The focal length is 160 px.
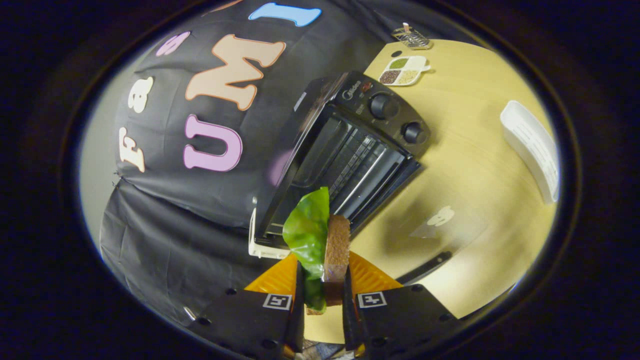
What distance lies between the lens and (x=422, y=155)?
26.2 cm

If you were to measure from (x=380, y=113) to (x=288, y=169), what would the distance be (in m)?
0.13

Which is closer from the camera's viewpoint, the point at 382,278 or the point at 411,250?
the point at 382,278

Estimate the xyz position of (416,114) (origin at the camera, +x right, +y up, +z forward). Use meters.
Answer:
(0.123, 0.110, 0.171)

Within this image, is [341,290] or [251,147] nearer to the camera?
[341,290]

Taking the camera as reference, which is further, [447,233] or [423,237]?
[423,237]

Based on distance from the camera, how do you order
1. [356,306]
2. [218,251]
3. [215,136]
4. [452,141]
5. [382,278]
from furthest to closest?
[218,251] > [215,136] > [452,141] > [382,278] > [356,306]

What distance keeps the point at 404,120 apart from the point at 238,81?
589 millimetres

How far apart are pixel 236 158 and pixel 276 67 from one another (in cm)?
47.4

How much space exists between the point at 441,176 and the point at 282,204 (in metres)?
0.26

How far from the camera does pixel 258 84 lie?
453 millimetres

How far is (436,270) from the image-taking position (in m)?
0.17

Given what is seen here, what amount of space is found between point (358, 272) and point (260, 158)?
70.0 cm

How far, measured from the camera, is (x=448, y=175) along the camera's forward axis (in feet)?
0.68

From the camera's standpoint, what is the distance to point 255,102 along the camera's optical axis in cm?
50.4

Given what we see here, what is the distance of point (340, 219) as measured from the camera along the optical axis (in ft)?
0.39

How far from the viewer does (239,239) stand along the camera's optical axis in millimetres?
803

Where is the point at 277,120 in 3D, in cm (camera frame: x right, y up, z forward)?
(-18.5, 30.3, 58.5)

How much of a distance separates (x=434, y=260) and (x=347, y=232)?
18.4 cm

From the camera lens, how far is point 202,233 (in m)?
0.71

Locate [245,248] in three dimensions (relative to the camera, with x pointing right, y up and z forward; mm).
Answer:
(-440, -396, 783)

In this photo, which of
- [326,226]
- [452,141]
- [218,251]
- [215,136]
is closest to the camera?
[326,226]

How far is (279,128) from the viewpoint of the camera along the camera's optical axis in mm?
614
